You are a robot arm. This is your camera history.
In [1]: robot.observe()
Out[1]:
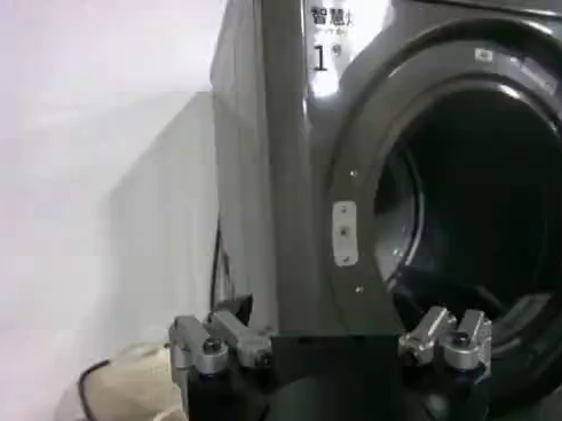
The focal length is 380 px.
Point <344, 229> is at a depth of 0.487 m.
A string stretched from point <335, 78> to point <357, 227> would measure 0.191 m.
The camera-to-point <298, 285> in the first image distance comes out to 0.473 m.
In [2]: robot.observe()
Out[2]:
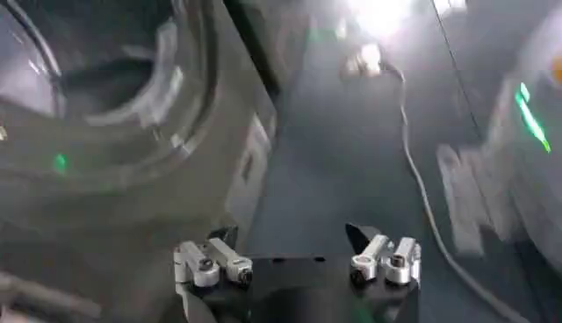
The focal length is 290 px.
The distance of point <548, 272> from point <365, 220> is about 0.278 m.
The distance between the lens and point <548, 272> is 0.432 m.
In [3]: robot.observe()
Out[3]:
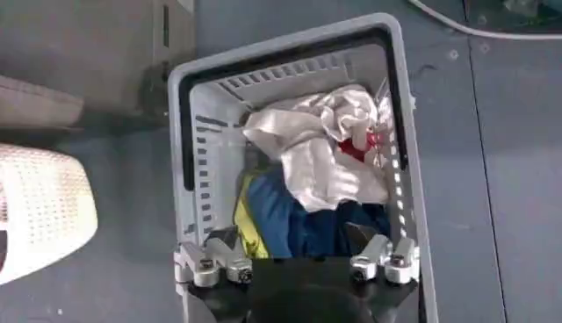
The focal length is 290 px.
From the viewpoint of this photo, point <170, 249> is 0.630 m away.
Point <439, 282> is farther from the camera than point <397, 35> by 0.148 m.
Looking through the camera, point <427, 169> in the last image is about 0.513 m away.
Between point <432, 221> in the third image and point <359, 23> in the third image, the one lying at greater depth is point <432, 221> in the third image.
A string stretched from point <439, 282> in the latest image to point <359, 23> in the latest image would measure 0.443 m.
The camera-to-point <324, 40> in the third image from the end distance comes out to 0.465 m.
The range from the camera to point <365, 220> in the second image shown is 0.576 m.
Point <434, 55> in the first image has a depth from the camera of 0.522 m.
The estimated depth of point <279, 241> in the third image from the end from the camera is 0.475 m.
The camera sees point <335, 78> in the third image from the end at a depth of 0.470 m.
